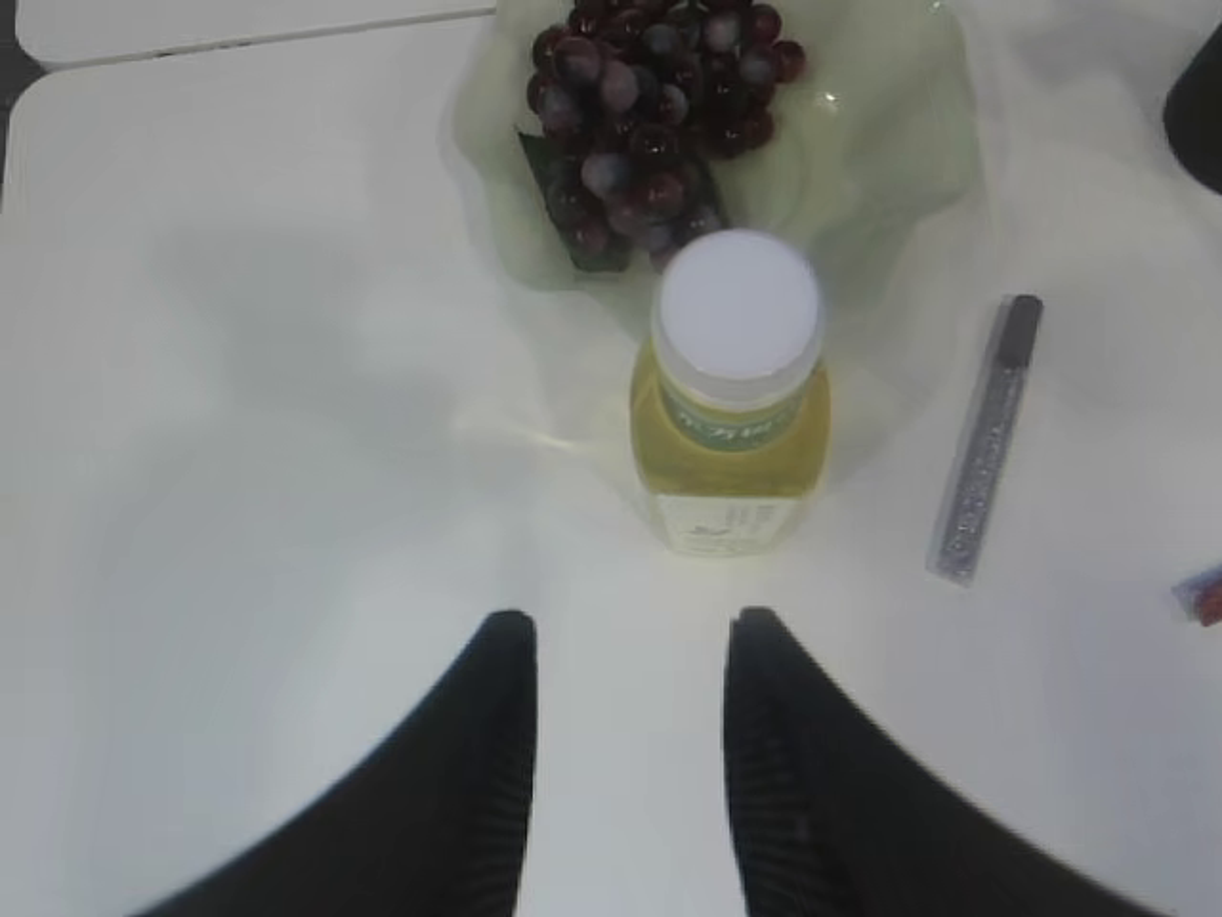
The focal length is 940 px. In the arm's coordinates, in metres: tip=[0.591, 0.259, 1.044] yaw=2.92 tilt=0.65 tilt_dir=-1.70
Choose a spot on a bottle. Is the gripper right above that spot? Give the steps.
Bottle: pixel (732, 396)
Where the gripper would land: (665, 693)
Offset right in the picture ≈ 0.019 m
Offset up in the picture ≈ 0.066 m
Picture right, in the arm's axes = (cos(yaw), sin(yaw)) = (cos(2.92), sin(2.92)) = (-0.976, 0.220)
Picture up, in the arm's axes = (-sin(yaw), cos(yaw)) = (-0.220, -0.976)
Move = offset right * picture right + offset up * picture up = 0.019 * (-0.976, 0.220) + 0.066 * (-0.220, -0.976) = (-0.033, -0.060) m
Goal = tip + move = (0.591, 0.259) + (-0.033, -0.060) = (0.558, 0.199) m
Length of the move = sqrt((-0.033)^2 + (-0.060)^2) = 0.068 m
Lined up (within 0.02 m)? 0.068 >= 0.02, so no
